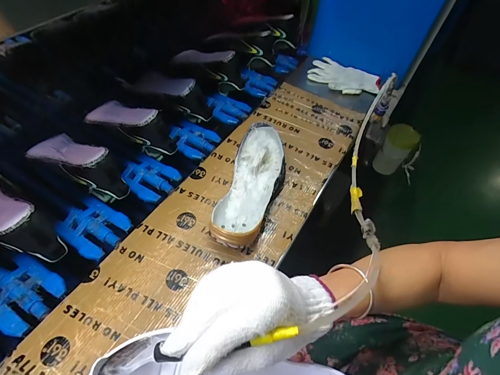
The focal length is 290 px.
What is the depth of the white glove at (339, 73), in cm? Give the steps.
Opposite edges: (312, 64), (379, 89)
Physical span ≈ 19.6 cm
Span in the image = √((379 - 312)² + (89 - 64)²) = 72 px
Distance from the camera = focal length × physical span / span in the image = 290 × 19.6 / 72 = 78.9 cm
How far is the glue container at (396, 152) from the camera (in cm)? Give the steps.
Opposite edges: (409, 125), (382, 174)
Physical span ≈ 15.2 cm
Span in the image = √((409 - 382)² + (174 - 125)²) = 56 px
Distance from the camera = focal length × physical span / span in the image = 290 × 15.2 / 56 = 78.7 cm
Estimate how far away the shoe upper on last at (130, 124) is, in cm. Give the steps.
Opposite edges: (88, 113), (176, 150)
Physical span ≈ 20.2 cm
Span in the image = √((176 - 88)² + (150 - 113)²) = 95 px
Distance from the camera = focal length × physical span / span in the image = 290 × 20.2 / 95 = 61.7 cm
